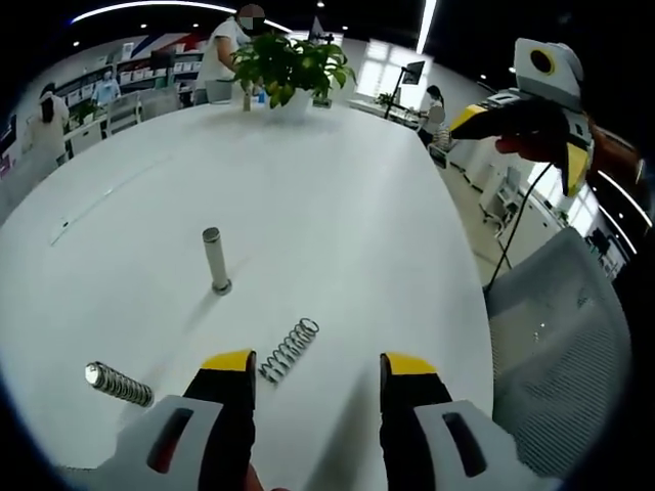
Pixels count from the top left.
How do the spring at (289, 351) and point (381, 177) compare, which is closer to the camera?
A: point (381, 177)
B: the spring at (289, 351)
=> B
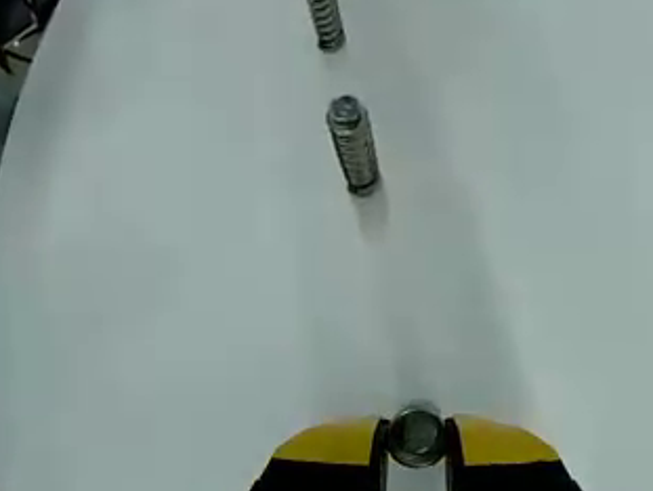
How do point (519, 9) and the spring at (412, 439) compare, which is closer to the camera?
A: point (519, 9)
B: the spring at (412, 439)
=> B
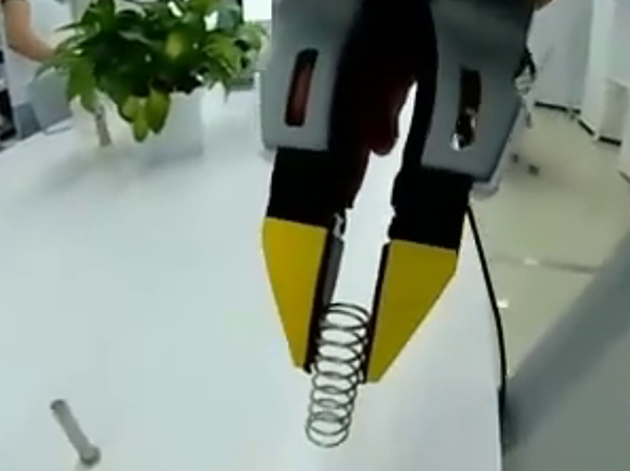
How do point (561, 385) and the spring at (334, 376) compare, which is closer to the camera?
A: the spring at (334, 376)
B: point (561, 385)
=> A
